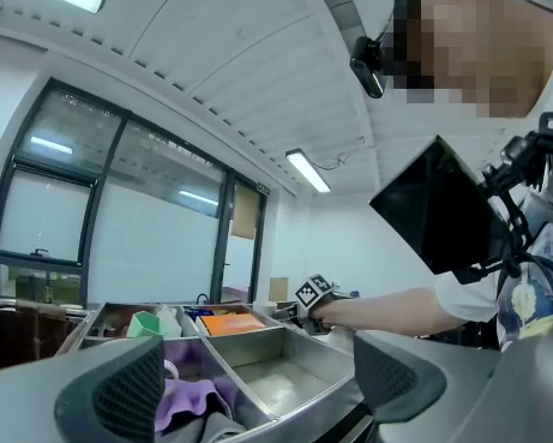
1. Is it the case that the purple cloth at x=188, y=400 is closer to the camera than the green cup at x=145, y=323?
Yes.
2. From where this photo was taken, how far away is the orange box at x=232, y=323? Roughly is fine. Write numbers in words.
Fourteen inches.
3. Estimate how far the spot at x=157, y=129 lies from the orange box at x=232, y=323 in the physical scene. Roughly is fine. Write numbers in words.
Ninety-three inches.
4. Would you say the spot at x=299, y=396 lies more than 6.2 inches from where the camera is?
Yes.
